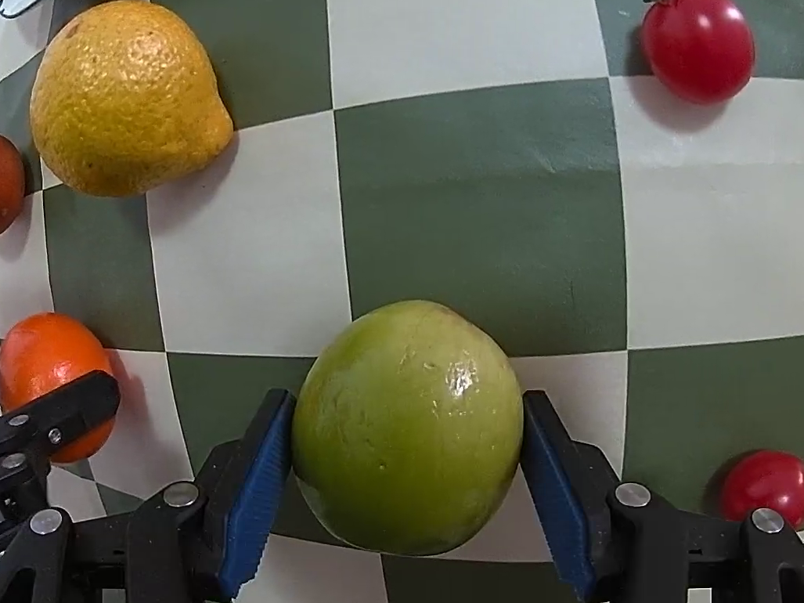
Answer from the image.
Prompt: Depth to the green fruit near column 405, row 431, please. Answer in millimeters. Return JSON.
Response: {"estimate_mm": 89}

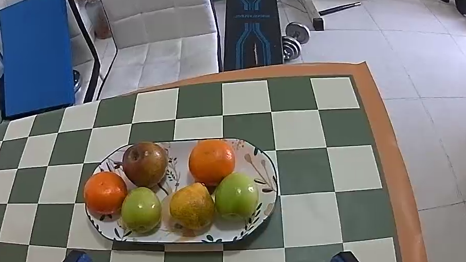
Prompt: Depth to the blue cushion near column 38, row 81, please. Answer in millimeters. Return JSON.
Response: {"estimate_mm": 976}

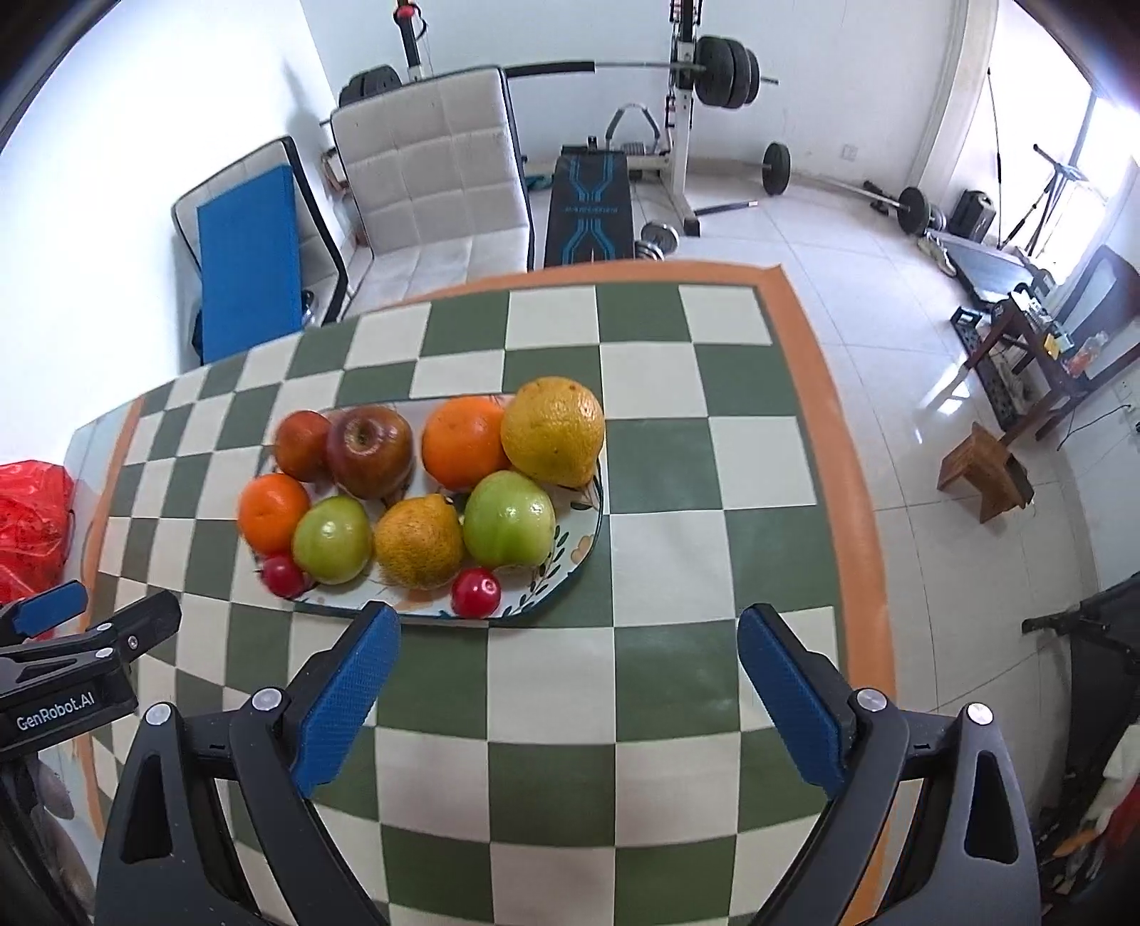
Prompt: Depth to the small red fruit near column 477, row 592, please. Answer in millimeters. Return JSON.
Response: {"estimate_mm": 236}

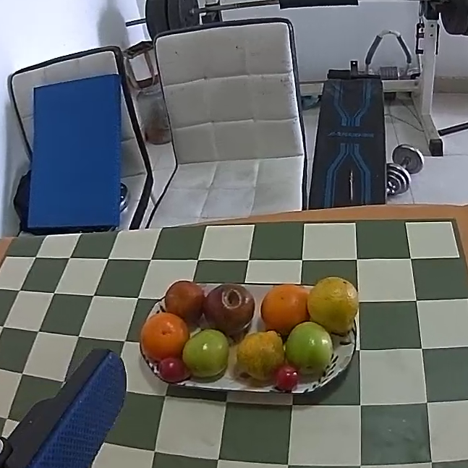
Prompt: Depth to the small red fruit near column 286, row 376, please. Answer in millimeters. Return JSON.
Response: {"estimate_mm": 476}

